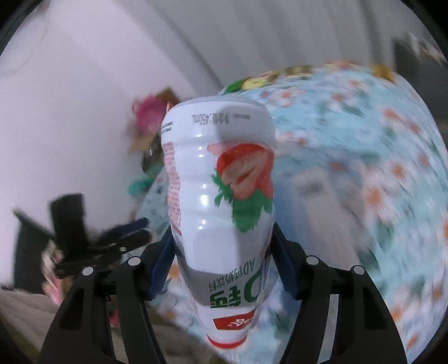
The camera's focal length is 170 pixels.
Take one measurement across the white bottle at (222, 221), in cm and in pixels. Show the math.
True span ~ 5.5 cm
Edges: (171, 227), (273, 217)
Span in pixels = sqrt((273 - 171)**2 + (227 - 217)**2) = 102 px
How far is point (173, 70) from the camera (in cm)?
88.1
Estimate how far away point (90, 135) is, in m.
1.038
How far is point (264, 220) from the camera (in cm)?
8.5
